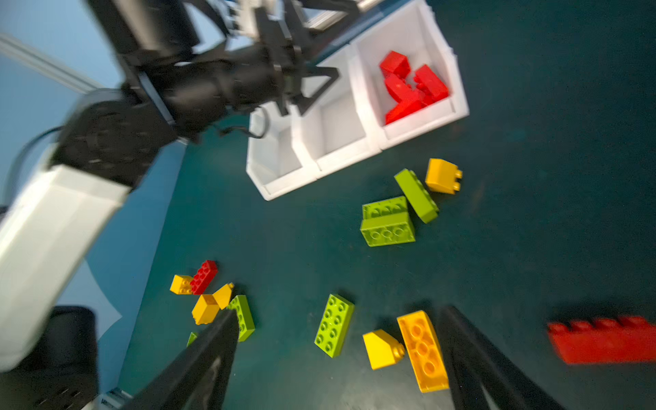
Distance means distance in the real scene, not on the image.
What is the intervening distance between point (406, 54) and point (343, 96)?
5.11 inches

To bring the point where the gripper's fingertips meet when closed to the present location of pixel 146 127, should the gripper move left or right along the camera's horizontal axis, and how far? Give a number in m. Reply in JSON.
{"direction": "left", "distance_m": 0.161}

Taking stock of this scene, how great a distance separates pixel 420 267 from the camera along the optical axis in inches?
11.61

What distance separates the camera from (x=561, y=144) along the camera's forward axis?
0.259 m

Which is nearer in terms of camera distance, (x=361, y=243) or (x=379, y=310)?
(x=379, y=310)

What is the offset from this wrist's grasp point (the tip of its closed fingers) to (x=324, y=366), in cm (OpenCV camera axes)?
(-0.8, 16.8, 22.3)

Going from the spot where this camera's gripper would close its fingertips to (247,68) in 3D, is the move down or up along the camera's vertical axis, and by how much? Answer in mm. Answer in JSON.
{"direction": "up", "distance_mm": 170}

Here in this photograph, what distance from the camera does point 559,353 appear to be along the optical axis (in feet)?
0.693

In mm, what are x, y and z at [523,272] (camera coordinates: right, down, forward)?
(206, 75, 241)

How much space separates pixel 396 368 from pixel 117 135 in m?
0.359

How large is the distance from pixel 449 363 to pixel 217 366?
87mm

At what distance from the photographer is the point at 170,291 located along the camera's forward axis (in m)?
0.573

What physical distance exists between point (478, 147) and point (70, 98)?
973 mm

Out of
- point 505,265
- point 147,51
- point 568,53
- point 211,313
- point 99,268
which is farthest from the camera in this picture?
point 99,268

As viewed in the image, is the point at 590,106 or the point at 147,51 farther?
the point at 590,106

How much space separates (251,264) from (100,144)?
0.316m

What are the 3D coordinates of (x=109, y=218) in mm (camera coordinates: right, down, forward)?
(-201, 19, 212)

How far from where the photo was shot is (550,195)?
0.250 meters

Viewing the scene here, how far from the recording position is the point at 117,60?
18.4 centimetres

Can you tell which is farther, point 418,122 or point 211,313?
point 211,313

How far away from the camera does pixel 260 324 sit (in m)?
0.397

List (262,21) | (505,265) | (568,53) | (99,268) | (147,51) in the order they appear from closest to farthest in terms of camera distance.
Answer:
(147,51) → (262,21) → (505,265) → (568,53) → (99,268)

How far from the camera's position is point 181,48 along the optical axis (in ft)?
0.663

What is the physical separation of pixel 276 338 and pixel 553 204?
405 mm

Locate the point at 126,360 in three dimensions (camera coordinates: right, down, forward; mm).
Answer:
(-502, 385, 575)

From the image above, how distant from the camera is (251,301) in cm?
42.4

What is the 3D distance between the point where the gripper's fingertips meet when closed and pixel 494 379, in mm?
52
